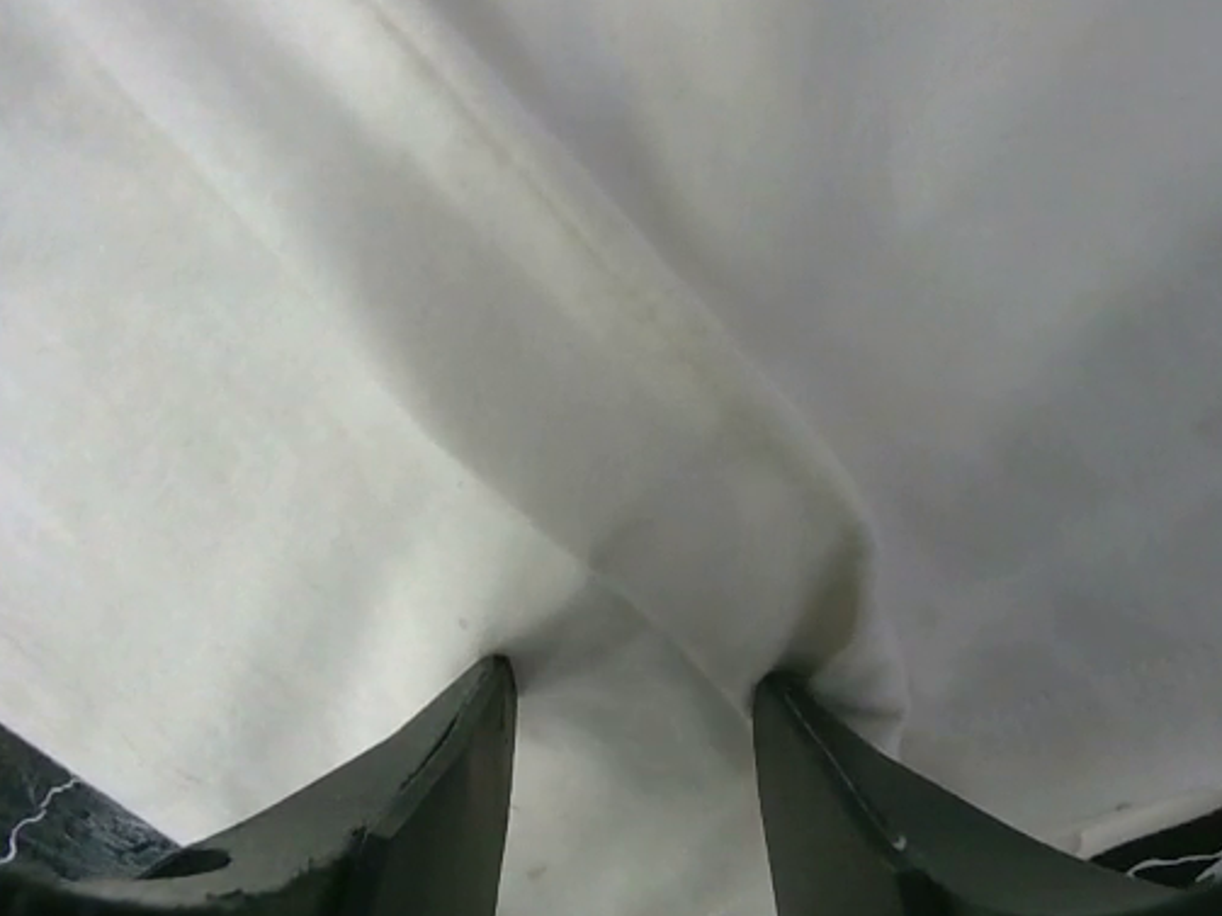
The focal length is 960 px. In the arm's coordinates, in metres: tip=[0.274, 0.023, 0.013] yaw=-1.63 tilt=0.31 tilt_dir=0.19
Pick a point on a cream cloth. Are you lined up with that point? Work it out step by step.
Cream cloth: pixel (336, 341)
Where the gripper would land: (624, 681)
Error right in the image ~ -0.037 m
Error up in the image ~ 0.056 m
Image right, in the arm's axes = (cos(yaw), sin(yaw)) = (cos(-1.63), sin(-1.63)) = (-0.059, -0.998)
Image up, in the arm's axes = (-sin(yaw), cos(yaw)) = (0.998, -0.059)
Move = error right * image right + error up * image up = -0.037 * (-0.059, -0.998) + 0.056 * (0.998, -0.059) = (0.058, 0.034) m
Target = tip + move = (0.274, 0.023) + (0.058, 0.034) = (0.332, 0.057) m
Length of the move = sqrt(0.058**2 + 0.034**2) = 0.067 m
Lined up (within 0.02 m)? 0.067 >= 0.02, so no
